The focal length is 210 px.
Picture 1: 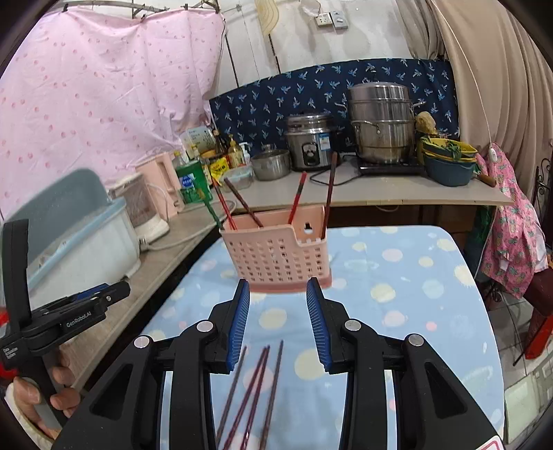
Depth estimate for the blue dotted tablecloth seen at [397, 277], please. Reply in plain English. The blue dotted tablecloth seen at [397, 277] lies at roughly 0.367 m from the camera.
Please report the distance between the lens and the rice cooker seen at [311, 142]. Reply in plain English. The rice cooker seen at [311, 142] has a depth from the camera of 0.851 m.
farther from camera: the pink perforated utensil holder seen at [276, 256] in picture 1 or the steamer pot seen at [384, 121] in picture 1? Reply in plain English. Of the pink perforated utensil holder seen at [276, 256] in picture 1 and the steamer pot seen at [384, 121] in picture 1, the camera is farther from the steamer pot.
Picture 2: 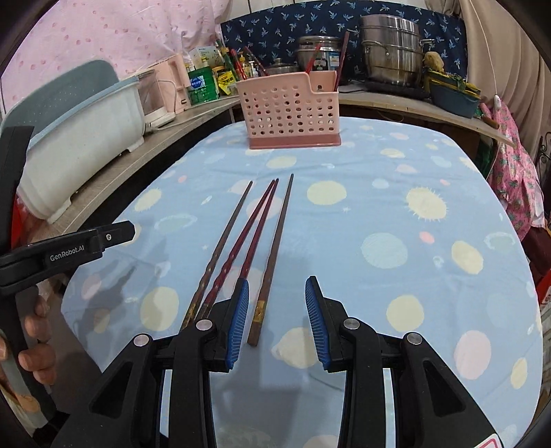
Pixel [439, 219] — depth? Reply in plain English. Relative to the camera, pixel [439, 219] sits at a depth of 0.206 m.
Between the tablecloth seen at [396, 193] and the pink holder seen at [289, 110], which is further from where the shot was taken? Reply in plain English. When the pink holder seen at [289, 110] and the tablecloth seen at [396, 193] are compared by camera distance, the farther is the pink holder.
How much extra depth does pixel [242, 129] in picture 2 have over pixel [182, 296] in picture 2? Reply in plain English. Relative to the camera, pixel [242, 129] in picture 2 is deeper than pixel [182, 296] in picture 2 by 0.341 m.
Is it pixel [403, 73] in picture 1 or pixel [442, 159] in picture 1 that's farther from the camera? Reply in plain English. Between pixel [442, 159] in picture 1 and pixel [403, 73] in picture 1, the one that lies farther from the camera is pixel [403, 73] in picture 1.
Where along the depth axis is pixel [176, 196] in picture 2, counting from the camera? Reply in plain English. The estimated depth of pixel [176, 196] in picture 2 from the camera is 0.333 m.
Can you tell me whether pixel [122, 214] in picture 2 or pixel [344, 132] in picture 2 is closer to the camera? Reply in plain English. Of pixel [122, 214] in picture 2 and pixel [344, 132] in picture 2, the shallower in depth is pixel [122, 214] in picture 2.
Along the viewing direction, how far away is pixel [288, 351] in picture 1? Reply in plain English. The image puts pixel [288, 351] in picture 1 at a depth of 0.297 m.
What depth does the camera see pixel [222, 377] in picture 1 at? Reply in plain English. The camera is separated from pixel [222, 377] in picture 1 by 0.273 m.
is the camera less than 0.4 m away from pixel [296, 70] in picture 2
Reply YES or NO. NO
